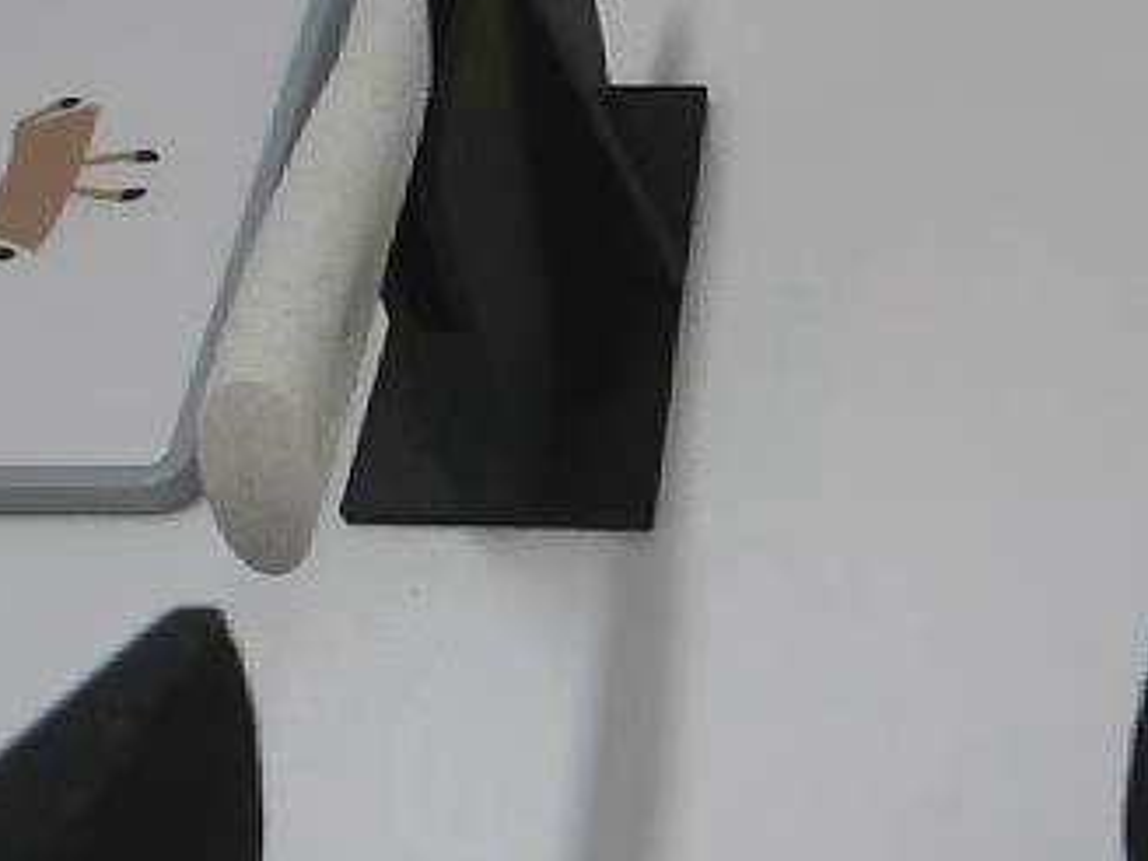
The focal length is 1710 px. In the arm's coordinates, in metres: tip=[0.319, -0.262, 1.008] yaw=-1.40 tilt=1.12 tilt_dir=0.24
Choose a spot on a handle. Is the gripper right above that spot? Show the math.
Handle: at (316, 323)
Spot straight below the gripper: below the picture
Error right in the picture ≈ -0.072 m
Error up in the picture ≈ 0.125 m
Picture right, in the arm's axes = (cos(yaw), sin(yaw)) = (cos(-1.40), sin(-1.40)) = (0.170, -0.985)
Picture up, in the arm's axes = (-sin(yaw), cos(yaw)) = (0.985, 0.170)
Move = error right × picture right + error up × picture up = -0.072 × (0.170, -0.985) + 0.125 × (0.985, 0.170) = (0.111, 0.092) m
Target = tip + move = (0.319, -0.262) + (0.111, 0.092) = (0.430, -0.170) m
Distance to move = √(0.111² + 0.092²) = 0.144 m
Lined up (within 0.02 m)? 0.144 ≥ 0.02, so no
